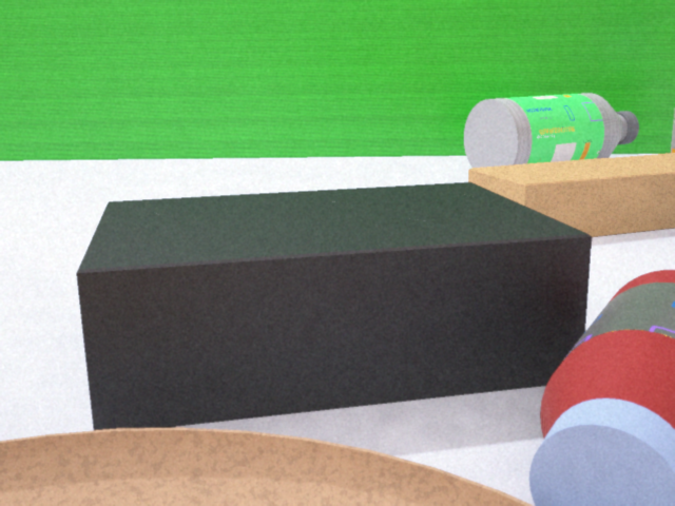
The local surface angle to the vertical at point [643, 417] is 70°.
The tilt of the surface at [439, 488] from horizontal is 71°.
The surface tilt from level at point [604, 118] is 65°.
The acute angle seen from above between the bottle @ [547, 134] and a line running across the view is 30°.
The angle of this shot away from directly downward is 75°.
